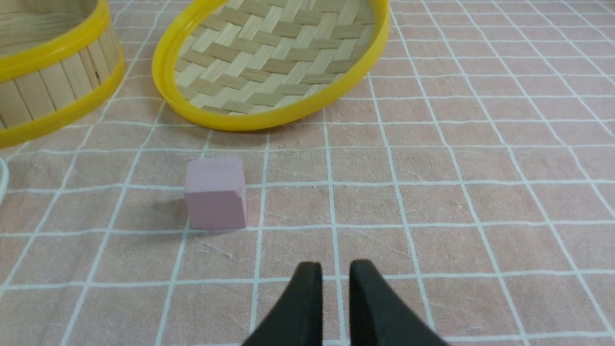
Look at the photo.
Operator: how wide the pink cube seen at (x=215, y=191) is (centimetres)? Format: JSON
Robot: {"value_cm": 3.6}
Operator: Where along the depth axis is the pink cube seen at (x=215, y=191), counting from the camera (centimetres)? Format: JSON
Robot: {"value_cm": 25.8}
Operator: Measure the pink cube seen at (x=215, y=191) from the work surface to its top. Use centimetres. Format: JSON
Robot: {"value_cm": 3.5}
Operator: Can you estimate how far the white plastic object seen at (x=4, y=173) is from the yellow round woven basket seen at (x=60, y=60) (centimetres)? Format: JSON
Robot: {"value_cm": 11.0}
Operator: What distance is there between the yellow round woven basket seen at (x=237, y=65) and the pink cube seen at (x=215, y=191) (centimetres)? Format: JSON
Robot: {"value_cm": 19.6}
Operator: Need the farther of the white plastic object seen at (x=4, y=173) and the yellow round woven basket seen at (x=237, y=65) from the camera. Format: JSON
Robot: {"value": "yellow round woven basket"}
